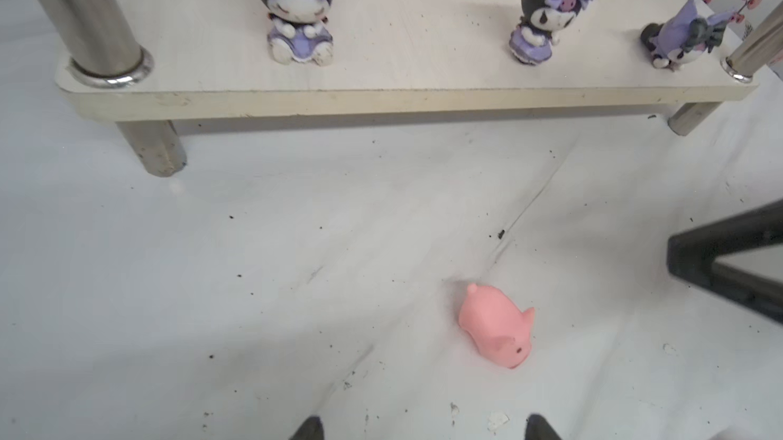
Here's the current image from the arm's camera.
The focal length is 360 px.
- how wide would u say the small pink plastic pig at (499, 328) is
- 0.042 m.
